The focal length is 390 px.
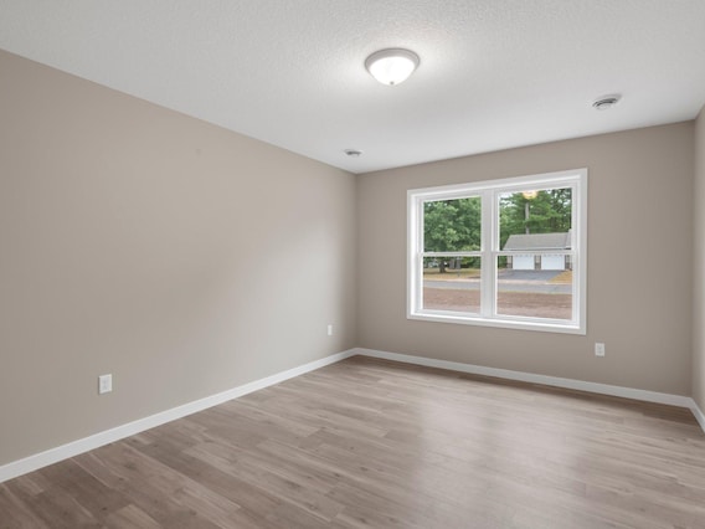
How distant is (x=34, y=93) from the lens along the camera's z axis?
2406 mm

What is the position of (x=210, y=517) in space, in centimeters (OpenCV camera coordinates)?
(-72, 127, 197)

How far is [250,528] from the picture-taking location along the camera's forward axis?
1886 millimetres

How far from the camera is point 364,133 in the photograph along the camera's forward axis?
374 cm

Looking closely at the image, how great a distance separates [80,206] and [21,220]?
34cm

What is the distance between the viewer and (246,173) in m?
3.83

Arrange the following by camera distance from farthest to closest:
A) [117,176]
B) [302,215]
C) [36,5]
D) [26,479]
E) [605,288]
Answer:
[302,215] > [605,288] > [117,176] > [26,479] > [36,5]

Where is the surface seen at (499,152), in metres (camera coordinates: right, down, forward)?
(1.62, -1.24, 4.34)

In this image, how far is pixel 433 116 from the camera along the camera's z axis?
330 centimetres

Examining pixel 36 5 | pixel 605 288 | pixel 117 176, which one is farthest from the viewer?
pixel 605 288

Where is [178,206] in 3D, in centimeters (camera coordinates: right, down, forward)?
(-144, -48, 322)

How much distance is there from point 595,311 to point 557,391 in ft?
2.84

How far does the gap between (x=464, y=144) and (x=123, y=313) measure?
3.49 metres

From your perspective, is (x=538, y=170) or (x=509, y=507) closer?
(x=509, y=507)

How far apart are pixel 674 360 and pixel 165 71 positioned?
470 cm

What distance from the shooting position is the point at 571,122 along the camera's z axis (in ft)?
11.3

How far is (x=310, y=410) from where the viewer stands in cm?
339

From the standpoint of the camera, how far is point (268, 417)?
3.22m

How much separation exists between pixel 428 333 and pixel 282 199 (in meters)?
2.39

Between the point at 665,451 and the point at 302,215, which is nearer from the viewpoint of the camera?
the point at 665,451

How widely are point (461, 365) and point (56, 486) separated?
12.5 feet

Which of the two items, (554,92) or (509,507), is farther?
(554,92)

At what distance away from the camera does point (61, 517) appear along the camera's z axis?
195 centimetres
